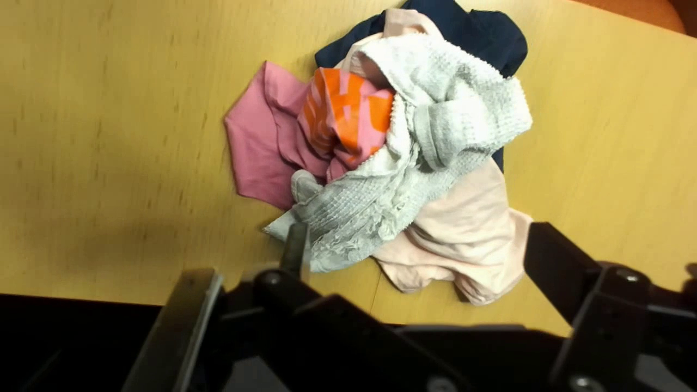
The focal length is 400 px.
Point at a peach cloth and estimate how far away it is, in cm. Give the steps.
Position in the image: (460, 245)
Edges: (407, 292), (517, 210)
Apparent span = sqrt((517 - 407)^2 + (292 - 210)^2) = 137 px
True span ≈ 17.8 cm
Depth = focal length * true span / apparent span = 400 * 17.8 / 137 = 52.0 cm
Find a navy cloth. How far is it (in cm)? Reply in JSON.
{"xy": [482, 31], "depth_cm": 43.4}
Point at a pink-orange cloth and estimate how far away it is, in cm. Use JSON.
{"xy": [281, 142], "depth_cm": 43.6}
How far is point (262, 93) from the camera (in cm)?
43.6
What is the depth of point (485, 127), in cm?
32.8
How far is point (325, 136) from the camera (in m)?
0.358
